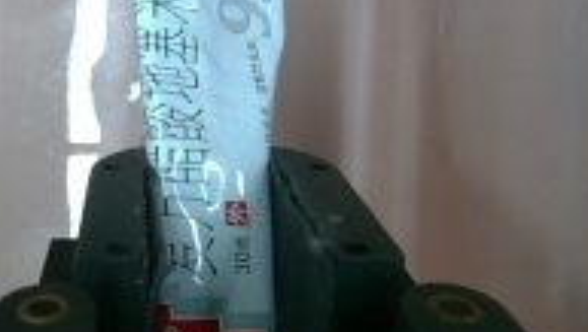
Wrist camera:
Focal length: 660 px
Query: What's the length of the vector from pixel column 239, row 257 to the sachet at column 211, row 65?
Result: 2.7 centimetres
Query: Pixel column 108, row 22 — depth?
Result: 20.0 centimetres
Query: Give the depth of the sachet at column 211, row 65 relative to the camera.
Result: 9.1 centimetres
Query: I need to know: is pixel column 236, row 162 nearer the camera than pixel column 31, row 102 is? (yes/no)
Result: yes
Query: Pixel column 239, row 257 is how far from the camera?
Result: 9.1 centimetres
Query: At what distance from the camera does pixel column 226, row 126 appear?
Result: 9.1 centimetres
